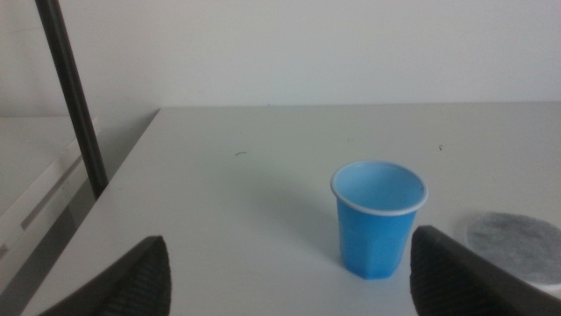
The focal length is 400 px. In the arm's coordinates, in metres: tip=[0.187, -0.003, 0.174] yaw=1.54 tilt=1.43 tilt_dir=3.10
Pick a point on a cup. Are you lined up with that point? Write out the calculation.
Cup: at (380, 192)
Spot straight below the gripper: below the image
Error right in the image ≈ 0.091 m
Error up in the image ≈ 0.206 m
Image right, in the arm's axes = (cos(yaw), sin(yaw)) = (cos(1.54), sin(1.54)) = (0.031, 1.000)
Image up, in the arm's axes = (-sin(yaw), cos(yaw)) = (-1.000, 0.031)
Move = error right · image right + error up · image up = 0.091 · (0.031, 1.000) + 0.206 · (-1.000, 0.031) = (-0.203, 0.097) m
Goal = tip + move = (0.187, -0.003) + (-0.203, 0.097) = (-0.016, 0.094) m
Length of the move = √((-0.203)² + 0.097²) = 0.225 m
Lined up (within 0.02 m)? 0.225 ≥ 0.02, so no
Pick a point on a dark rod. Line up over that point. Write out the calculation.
Dark rod: at (88, 149)
Spot straight below the gripper: below the image
Error right in the image ≈ -0.219 m
Error up in the image ≈ 0.322 m
Image right, in the arm's axes = (cos(yaw), sin(yaw)) = (cos(1.54), sin(1.54)) = (0.031, 1.000)
Image up, in the arm's axes = (-sin(yaw), cos(yaw)) = (-1.000, 0.031)
Move = error right · image right + error up · image up = -0.219 · (0.031, 1.000) + 0.322 · (-1.000, 0.031) = (-0.329, -0.209) m
Goal = tip + move = (0.187, -0.003) + (-0.329, -0.209) = (-0.142, -0.212) m
Length of the move = √((-0.329)² + (-0.209)²) = 0.390 m
Already lined up (within 0.02 m)? 0.390 ≥ 0.02, so no
